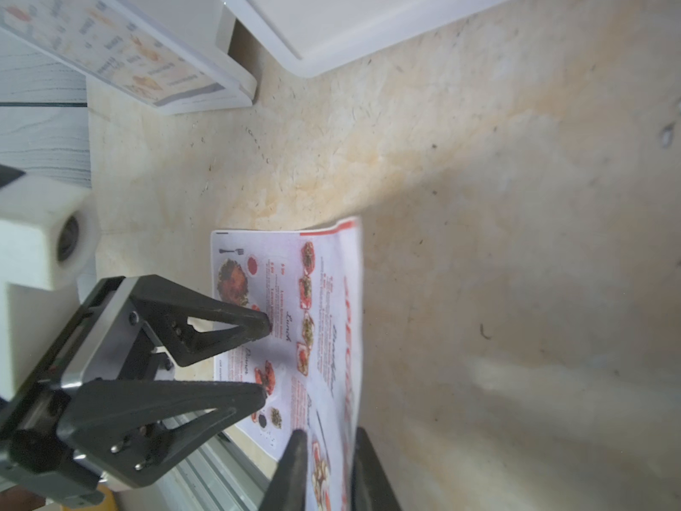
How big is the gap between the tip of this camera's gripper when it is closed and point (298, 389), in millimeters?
78

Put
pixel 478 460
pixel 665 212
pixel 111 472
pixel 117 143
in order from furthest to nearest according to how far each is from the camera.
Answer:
1. pixel 117 143
2. pixel 111 472
3. pixel 478 460
4. pixel 665 212

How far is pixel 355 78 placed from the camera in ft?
0.428

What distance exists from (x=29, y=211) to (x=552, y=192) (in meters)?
0.165

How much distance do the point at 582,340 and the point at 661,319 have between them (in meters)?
0.017

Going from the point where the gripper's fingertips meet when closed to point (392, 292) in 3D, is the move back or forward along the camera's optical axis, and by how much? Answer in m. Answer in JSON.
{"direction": "forward", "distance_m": 0.031}

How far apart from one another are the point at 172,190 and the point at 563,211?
0.299m

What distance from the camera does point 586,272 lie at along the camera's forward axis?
0.083m

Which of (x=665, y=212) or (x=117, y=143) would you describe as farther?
(x=117, y=143)

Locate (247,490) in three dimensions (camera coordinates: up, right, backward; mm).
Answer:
(-173, -73, -213)

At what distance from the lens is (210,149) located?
0.220 meters

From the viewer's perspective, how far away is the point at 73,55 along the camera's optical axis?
19.3 centimetres

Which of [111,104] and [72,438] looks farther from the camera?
[111,104]

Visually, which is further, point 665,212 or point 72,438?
point 72,438

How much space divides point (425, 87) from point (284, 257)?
0.105 metres

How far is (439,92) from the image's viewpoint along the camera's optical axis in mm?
107

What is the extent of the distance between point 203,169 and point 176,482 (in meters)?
0.328

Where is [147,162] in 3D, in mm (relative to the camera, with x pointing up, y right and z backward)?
(95, -215, -314)

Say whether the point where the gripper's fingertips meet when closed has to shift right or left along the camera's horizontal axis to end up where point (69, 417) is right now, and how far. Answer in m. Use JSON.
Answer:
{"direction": "left", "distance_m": 0.103}

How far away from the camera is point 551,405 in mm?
88

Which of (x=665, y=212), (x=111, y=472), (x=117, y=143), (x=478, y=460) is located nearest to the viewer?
(x=665, y=212)

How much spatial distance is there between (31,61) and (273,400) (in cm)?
66.5

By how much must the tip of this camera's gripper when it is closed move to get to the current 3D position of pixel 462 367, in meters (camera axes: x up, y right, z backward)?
(0.017, 0.048, -0.013)

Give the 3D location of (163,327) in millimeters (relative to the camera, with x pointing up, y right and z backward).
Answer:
(-41, -109, -168)

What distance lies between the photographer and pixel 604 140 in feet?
0.263

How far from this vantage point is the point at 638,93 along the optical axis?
0.250 ft

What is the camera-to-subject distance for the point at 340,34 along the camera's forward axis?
0.120 meters
